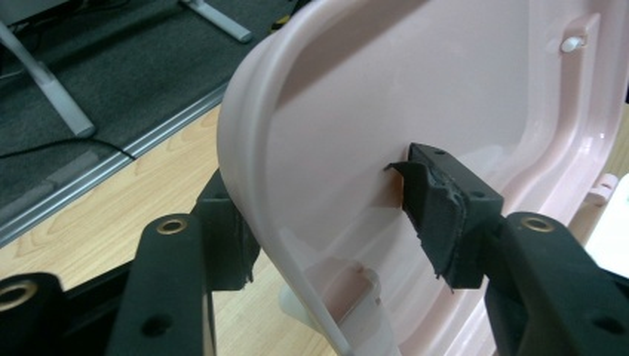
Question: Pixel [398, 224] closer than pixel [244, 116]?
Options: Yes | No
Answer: No

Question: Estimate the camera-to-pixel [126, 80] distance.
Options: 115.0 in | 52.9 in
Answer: 52.9 in

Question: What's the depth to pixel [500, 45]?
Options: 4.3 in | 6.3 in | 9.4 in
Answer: 6.3 in

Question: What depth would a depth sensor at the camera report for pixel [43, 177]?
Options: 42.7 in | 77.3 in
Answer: 42.7 in

